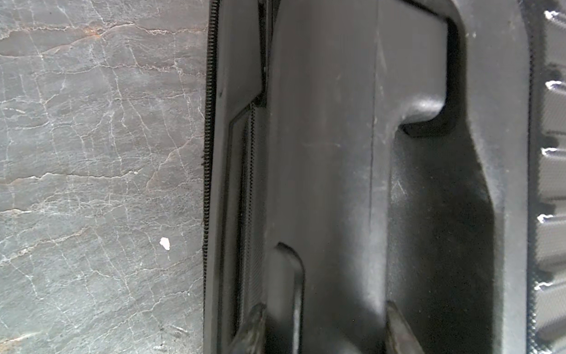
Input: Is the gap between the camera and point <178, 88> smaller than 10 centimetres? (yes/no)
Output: No.
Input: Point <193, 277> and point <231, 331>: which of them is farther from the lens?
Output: point <193, 277>
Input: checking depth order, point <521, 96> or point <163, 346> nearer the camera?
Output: point <521, 96>
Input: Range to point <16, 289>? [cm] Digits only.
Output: 23.6
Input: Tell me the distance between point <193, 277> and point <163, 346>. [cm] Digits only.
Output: 5.3
